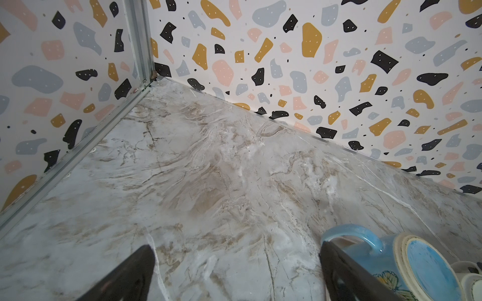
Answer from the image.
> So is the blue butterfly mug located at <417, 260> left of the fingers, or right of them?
right
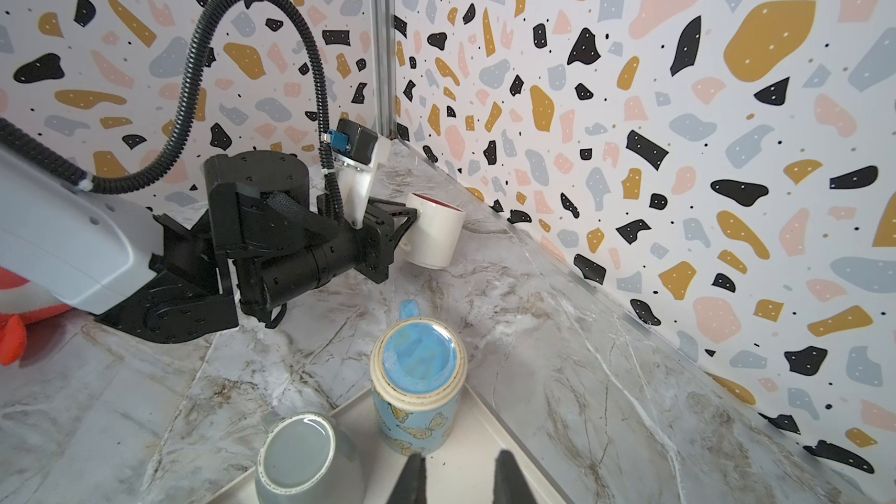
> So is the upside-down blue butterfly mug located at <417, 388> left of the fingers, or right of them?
left
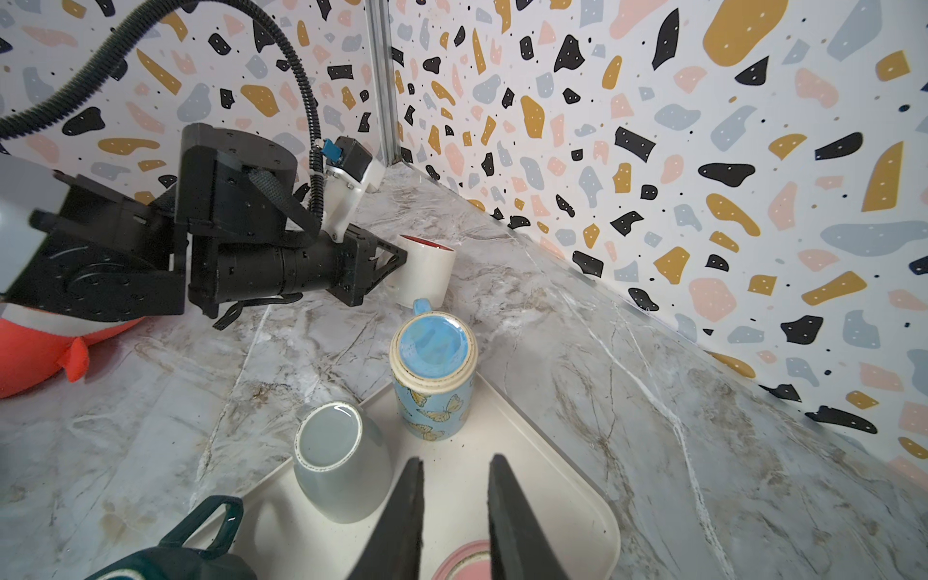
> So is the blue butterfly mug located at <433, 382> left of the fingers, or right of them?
left
